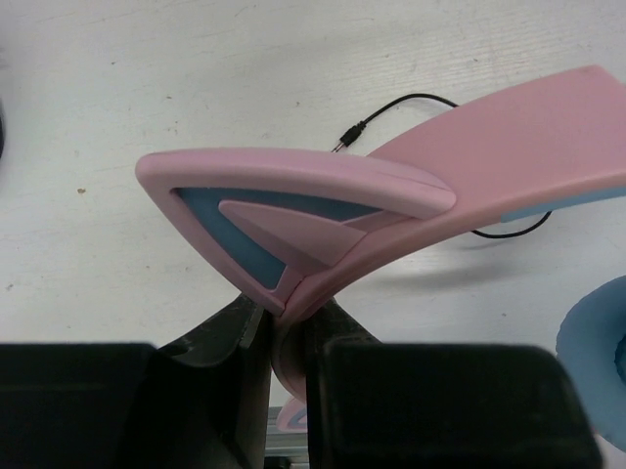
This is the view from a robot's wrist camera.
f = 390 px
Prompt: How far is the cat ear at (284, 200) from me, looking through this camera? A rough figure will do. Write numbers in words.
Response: eight centimetres

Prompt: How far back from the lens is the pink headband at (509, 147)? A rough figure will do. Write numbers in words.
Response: seven centimetres

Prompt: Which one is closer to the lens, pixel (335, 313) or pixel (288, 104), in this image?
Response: pixel (335, 313)

